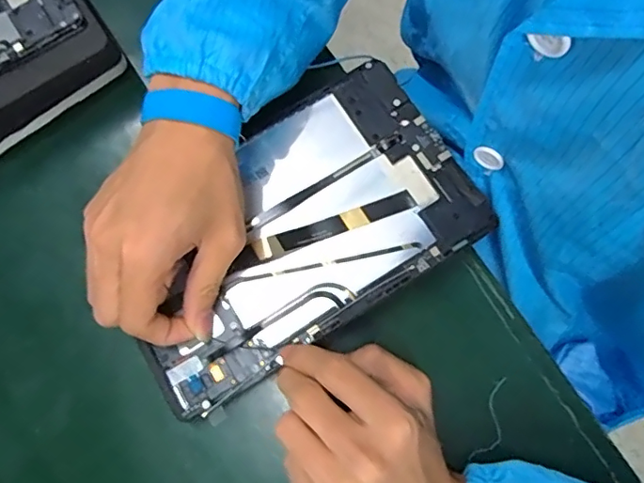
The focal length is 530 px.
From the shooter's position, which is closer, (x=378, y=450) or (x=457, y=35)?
(x=378, y=450)

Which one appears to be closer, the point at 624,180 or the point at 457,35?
the point at 624,180

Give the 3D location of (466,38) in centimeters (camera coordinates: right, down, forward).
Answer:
(7.7, -10.9, 28.1)

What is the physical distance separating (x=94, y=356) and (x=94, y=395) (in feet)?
0.085

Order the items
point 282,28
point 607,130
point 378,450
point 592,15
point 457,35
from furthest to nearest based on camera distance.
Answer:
point 282,28, point 457,35, point 378,450, point 607,130, point 592,15

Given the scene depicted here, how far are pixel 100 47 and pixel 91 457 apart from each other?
0.281 meters

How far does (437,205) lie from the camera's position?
35.8 centimetres

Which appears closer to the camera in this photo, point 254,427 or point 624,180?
point 624,180

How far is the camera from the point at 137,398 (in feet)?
1.177

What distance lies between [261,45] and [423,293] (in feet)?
0.649

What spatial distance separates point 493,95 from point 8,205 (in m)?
0.348

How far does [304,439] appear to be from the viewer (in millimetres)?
279

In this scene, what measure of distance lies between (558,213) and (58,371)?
13.20 inches

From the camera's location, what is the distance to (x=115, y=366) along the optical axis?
0.362 m

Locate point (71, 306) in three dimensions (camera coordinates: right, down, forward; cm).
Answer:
(-17.8, 4.7, 37.5)

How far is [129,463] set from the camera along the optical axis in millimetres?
351

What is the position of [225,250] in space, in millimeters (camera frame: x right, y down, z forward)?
(-60, 5, 324)

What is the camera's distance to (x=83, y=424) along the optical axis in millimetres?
353

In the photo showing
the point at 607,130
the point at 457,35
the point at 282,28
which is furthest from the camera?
the point at 282,28

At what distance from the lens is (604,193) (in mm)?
246

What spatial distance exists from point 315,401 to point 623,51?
0.214 m

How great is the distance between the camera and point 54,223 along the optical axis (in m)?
0.394

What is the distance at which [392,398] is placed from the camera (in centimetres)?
27.2
